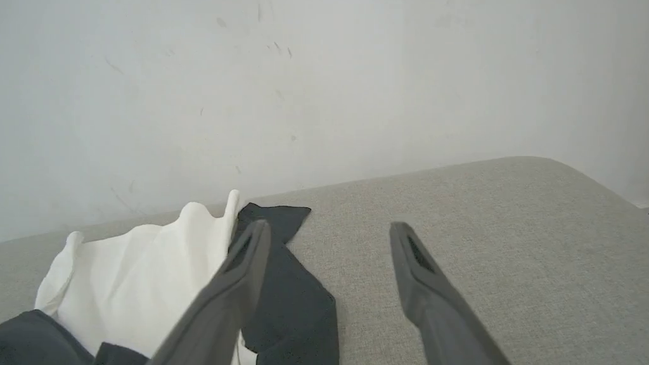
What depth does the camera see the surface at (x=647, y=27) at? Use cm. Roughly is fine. 56 centimetres
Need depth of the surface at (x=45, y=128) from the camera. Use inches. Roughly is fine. 23 inches
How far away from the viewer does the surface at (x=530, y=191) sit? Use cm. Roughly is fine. 41 centimetres
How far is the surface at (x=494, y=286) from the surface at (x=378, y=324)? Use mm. 114 millimetres
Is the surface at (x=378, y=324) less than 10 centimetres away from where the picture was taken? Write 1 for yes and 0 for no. 0
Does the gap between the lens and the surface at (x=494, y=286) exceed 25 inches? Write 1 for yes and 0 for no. 0
